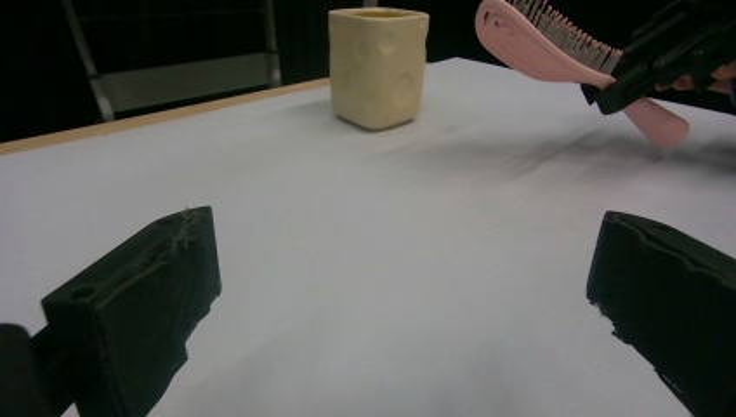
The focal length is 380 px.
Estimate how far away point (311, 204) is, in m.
0.28
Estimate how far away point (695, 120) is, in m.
0.46
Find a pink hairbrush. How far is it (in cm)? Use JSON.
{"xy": [530, 37], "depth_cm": 27.9}
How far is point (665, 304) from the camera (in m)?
0.07
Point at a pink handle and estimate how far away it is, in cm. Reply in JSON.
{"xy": [663, 125], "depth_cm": 33.1}
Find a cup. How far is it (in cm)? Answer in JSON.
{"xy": [377, 33], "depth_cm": 34.4}
